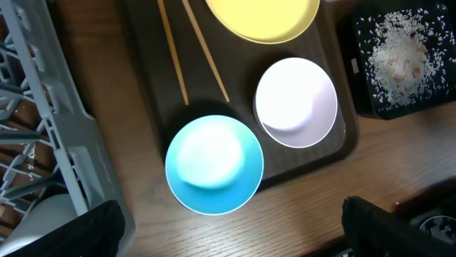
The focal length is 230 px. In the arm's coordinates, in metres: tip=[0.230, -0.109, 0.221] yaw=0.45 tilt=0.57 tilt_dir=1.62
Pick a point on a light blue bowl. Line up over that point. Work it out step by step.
Light blue bowl: at (214, 163)
Where the gripper would land: (188, 163)
Error right in the picture ≈ 0.037 m
Error up in the picture ≈ 0.000 m
Picture right, in the arm's axes = (cos(yaw), sin(yaw)) = (cos(0.45), sin(0.45)) = (0.900, 0.435)
Picture up, in the arm's axes = (-sin(yaw), cos(yaw)) = (-0.435, 0.900)
Move = error right · picture right + error up · picture up = 0.037 · (0.900, 0.435) + 0.000 · (-0.435, 0.900) = (0.033, 0.016) m
New position = tip + move = (0.230, -0.109) + (0.033, 0.016) = (0.263, -0.093) m
Length of the move = √(0.033² + 0.016²) = 0.037 m
Lined up before the move (within 0.02 m)? 0.037 ≥ 0.02, so no
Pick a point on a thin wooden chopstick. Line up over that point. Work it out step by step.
Thin wooden chopstick: at (190, 14)
Where the gripper would land: (188, 163)
Error right in the picture ≈ -0.002 m
Error up in the picture ≈ 0.207 m
Picture right, in the arm's axes = (cos(yaw), sin(yaw)) = (cos(0.45), sin(0.45)) = (0.900, 0.435)
Picture up, in the arm's axes = (-sin(yaw), cos(yaw)) = (-0.435, 0.900)
Move = error right · picture right + error up · picture up = -0.002 · (0.900, 0.435) + 0.207 · (-0.435, 0.900) = (-0.092, 0.185) m
New position = tip + move = (0.230, -0.109) + (-0.092, 0.185) = (0.138, 0.076) m
Length of the move = √((-0.092)² + 0.185²) = 0.207 m
Lined up before the move (within 0.02 m)? 0.207 ≥ 0.02, so no
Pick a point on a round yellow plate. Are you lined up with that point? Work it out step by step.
Round yellow plate: at (268, 21)
Where the gripper would land: (188, 163)
Error right in the picture ≈ 0.113 m
Error up in the picture ≈ 0.212 m
Picture right, in the arm's axes = (cos(yaw), sin(yaw)) = (cos(0.45), sin(0.45)) = (0.900, 0.435)
Picture up, in the arm's axes = (-sin(yaw), cos(yaw)) = (-0.435, 0.900)
Move = error right · picture right + error up · picture up = 0.113 · (0.900, 0.435) + 0.212 · (-0.435, 0.900) = (0.009, 0.240) m
New position = tip + move = (0.230, -0.109) + (0.009, 0.240) = (0.239, 0.131) m
Length of the move = √(0.009² + 0.240²) = 0.240 m
Lined up (within 0.02 m)? 0.240 ≥ 0.02, so no
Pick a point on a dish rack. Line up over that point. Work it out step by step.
Dish rack: at (37, 82)
Where the gripper would land: (188, 163)
Error right in the picture ≈ -0.133 m
Error up in the picture ≈ 0.076 m
Picture right, in the arm's axes = (cos(yaw), sin(yaw)) = (cos(0.45), sin(0.45)) = (0.900, 0.435)
Picture up, in the arm's axes = (-sin(yaw), cos(yaw)) = (-0.435, 0.900)
Move = error right · picture right + error up · picture up = -0.133 · (0.900, 0.435) + 0.076 · (-0.435, 0.900) = (-0.153, 0.011) m
New position = tip + move = (0.230, -0.109) + (-0.153, 0.011) = (0.077, -0.098) m
Length of the move = √((-0.153)² + 0.011²) = 0.153 m
Lined up before the move (within 0.02 m)? 0.153 ≥ 0.02, so no
